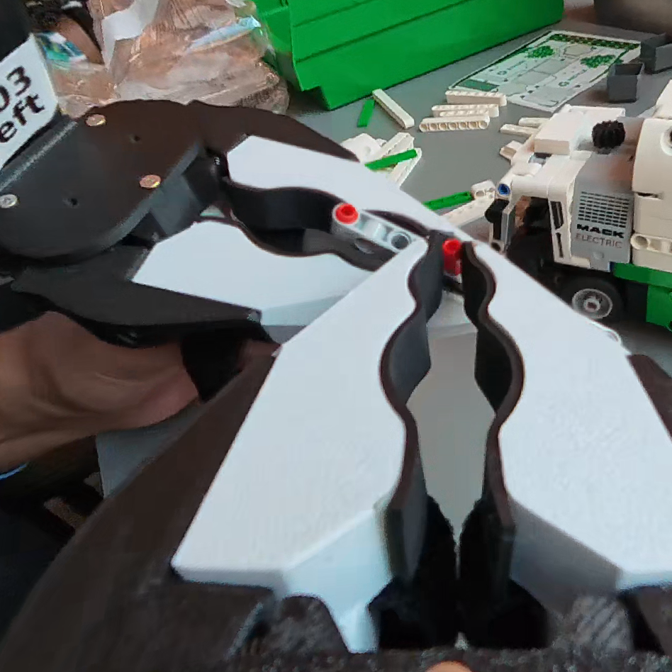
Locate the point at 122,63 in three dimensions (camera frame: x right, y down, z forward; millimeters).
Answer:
(-175, -239, 538)

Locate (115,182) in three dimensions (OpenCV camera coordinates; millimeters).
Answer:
(-63, -48, 191)

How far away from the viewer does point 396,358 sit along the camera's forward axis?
9.7 centimetres

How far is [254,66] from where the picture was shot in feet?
1.709

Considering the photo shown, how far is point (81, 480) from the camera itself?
1.178 ft

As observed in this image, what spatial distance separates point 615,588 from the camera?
0.193 feet

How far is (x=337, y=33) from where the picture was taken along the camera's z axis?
1.545 feet

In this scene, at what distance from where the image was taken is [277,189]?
179 millimetres

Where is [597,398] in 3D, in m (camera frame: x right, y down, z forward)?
(0.040, 0.010, 0.080)

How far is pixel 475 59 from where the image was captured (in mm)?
516

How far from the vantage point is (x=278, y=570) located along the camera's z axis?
68 mm

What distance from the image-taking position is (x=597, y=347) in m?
0.089
